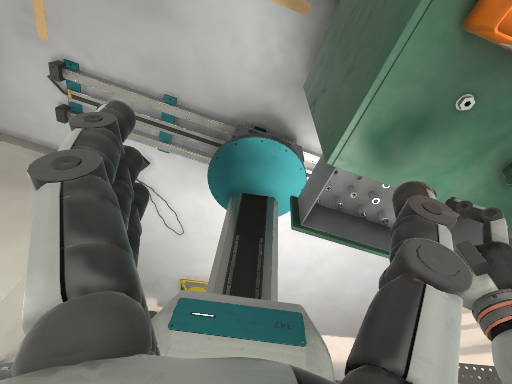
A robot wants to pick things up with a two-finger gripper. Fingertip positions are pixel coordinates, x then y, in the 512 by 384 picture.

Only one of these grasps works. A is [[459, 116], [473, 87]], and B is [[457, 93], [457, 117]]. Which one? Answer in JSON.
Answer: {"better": "A", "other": "slips"}

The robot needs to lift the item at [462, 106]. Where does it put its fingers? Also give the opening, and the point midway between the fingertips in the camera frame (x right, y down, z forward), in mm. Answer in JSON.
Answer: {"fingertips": [[454, 119], [476, 85]], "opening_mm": 56, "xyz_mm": [342, -146, 418]}

